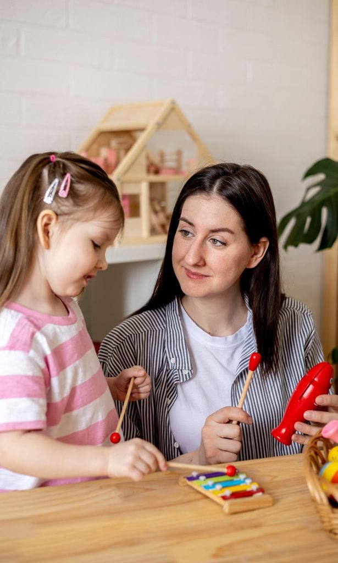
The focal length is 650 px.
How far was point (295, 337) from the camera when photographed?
1.73 m

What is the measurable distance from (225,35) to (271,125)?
1.70 feet

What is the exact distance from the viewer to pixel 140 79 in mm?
2826

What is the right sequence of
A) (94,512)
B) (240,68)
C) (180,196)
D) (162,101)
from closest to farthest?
1. (94,512)
2. (180,196)
3. (162,101)
4. (240,68)

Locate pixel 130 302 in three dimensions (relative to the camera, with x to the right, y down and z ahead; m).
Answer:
(-0.15, 0.08, 2.60)

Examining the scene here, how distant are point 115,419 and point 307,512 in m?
0.43

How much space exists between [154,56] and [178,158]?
2.02 ft

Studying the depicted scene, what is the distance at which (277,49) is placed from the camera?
10.8ft

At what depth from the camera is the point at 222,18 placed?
10.0ft

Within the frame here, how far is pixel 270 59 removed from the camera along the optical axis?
328cm

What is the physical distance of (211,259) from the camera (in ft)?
5.07

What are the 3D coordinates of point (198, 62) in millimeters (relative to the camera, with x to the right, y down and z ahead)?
(134, -1007, 3008)

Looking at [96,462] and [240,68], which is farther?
[240,68]

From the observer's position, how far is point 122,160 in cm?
240

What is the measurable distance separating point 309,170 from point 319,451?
168cm

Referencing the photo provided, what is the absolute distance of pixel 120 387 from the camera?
53.4 inches

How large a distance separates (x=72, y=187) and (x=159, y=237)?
1335 mm

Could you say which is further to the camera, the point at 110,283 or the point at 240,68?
the point at 240,68

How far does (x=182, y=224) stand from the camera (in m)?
1.59

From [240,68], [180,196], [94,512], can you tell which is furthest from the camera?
[240,68]

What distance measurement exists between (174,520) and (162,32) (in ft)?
7.88

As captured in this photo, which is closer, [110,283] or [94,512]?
[94,512]

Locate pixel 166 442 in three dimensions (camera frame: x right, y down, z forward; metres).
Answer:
(-0.01, 0.39, 1.59)
